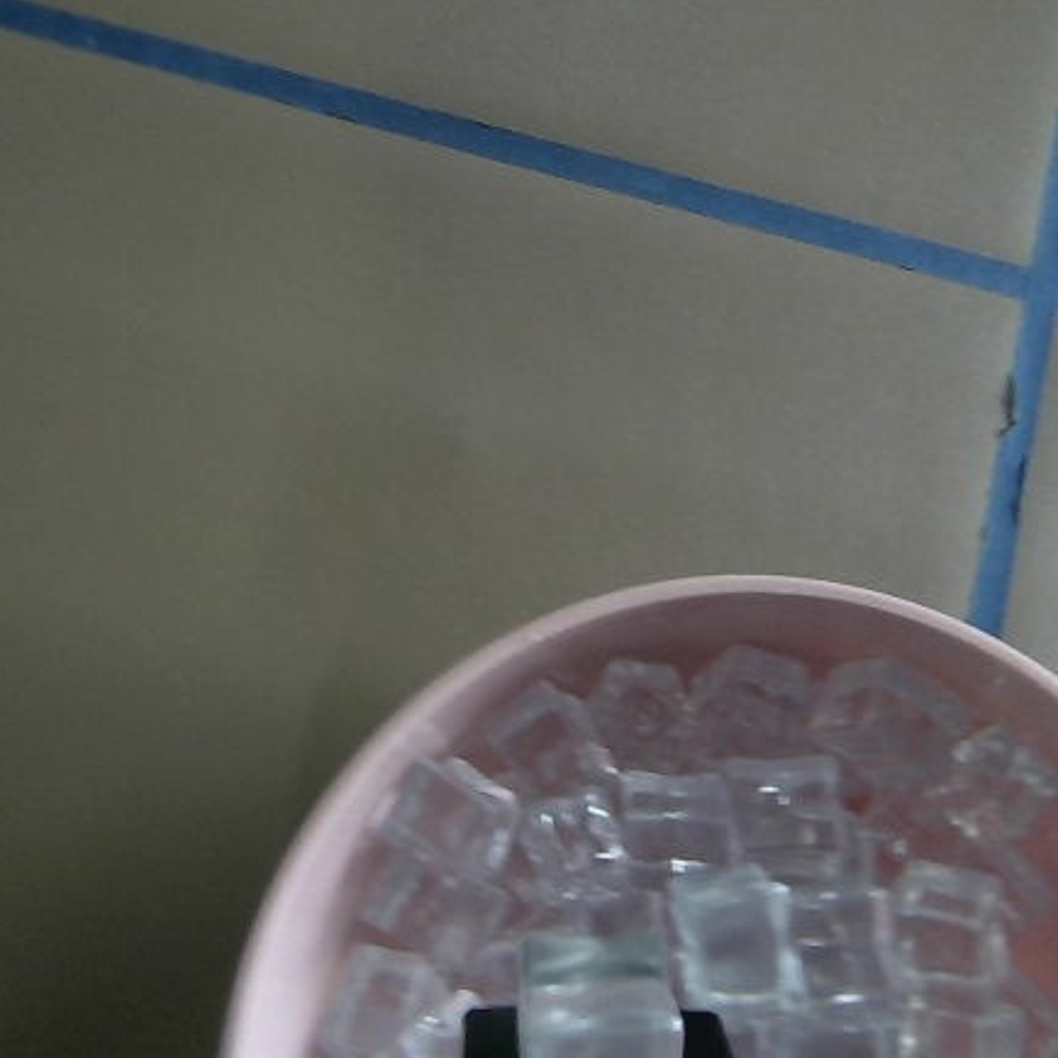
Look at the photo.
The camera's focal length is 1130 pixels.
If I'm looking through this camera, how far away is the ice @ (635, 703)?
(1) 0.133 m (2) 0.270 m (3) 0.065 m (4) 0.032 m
2
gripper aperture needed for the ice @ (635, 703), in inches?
0.9 in
